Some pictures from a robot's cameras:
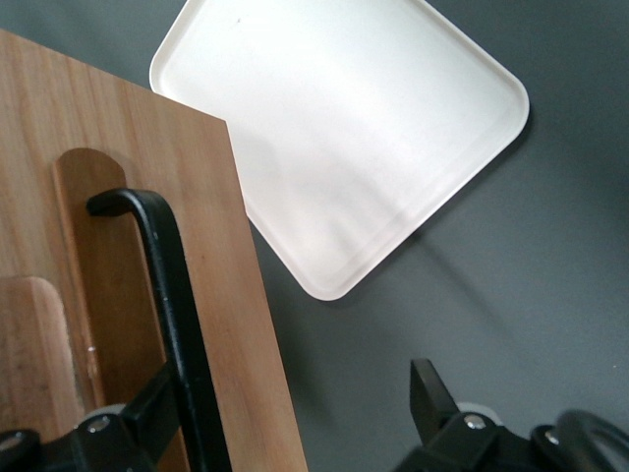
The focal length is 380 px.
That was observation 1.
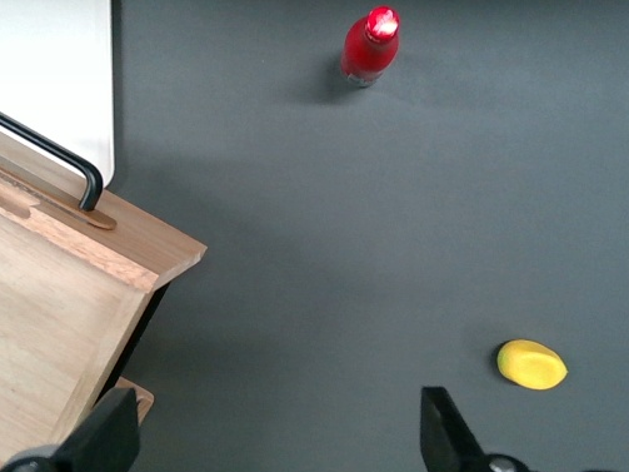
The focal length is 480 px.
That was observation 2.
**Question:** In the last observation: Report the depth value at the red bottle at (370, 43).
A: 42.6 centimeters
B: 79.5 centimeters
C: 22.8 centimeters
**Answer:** A

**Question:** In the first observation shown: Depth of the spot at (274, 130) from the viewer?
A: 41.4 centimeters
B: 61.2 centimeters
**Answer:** A

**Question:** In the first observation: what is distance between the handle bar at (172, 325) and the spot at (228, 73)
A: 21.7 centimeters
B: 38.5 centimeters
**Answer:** B

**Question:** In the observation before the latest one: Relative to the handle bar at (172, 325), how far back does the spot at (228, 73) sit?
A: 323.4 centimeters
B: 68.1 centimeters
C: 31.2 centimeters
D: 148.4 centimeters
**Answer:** C

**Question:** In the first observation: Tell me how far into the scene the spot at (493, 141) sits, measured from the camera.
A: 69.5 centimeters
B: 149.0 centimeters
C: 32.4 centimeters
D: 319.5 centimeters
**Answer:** C

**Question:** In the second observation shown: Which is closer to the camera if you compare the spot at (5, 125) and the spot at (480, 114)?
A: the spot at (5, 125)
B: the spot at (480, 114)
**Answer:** A

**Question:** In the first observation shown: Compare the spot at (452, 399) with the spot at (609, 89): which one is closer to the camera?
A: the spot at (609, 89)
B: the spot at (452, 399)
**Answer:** B

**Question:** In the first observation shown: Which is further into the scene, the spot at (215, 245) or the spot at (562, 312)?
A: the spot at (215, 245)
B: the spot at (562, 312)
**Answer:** B

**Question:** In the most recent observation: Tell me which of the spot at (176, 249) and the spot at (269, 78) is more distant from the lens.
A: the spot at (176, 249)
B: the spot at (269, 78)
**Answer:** B

